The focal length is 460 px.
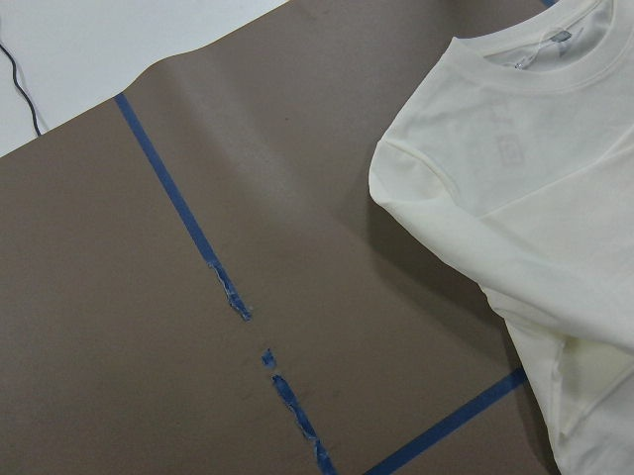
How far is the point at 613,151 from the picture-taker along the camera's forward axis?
386mm

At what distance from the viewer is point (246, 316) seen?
0.37m

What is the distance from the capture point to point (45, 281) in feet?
1.27

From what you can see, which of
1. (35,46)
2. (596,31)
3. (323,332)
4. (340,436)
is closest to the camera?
(340,436)

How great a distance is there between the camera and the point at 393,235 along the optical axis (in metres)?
0.38

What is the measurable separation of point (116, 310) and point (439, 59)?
359 millimetres

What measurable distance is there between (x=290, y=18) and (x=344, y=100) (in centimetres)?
11.0

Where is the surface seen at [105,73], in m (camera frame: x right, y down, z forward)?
(-0.267, -0.210, 0.579)

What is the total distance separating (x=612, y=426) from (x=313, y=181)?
28.8 cm

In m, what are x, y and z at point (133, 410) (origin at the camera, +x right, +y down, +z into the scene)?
(-0.140, 0.129, 0.350)

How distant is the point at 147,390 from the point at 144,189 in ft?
0.56

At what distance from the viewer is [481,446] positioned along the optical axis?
0.32 m

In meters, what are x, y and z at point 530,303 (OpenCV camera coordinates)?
(0.144, 0.043, 0.313)

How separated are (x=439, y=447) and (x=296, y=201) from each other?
0.22 meters

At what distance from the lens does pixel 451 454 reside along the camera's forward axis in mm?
324

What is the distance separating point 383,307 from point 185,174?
208mm

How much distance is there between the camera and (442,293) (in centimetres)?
36.1

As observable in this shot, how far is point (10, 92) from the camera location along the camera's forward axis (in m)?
0.58

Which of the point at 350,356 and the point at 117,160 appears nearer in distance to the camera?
the point at 350,356

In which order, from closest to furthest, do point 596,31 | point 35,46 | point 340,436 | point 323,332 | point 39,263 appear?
point 340,436
point 323,332
point 39,263
point 596,31
point 35,46

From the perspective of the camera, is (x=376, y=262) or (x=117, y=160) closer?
(x=376, y=262)

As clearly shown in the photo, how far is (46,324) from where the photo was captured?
37.6 centimetres

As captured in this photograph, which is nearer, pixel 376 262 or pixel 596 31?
pixel 376 262
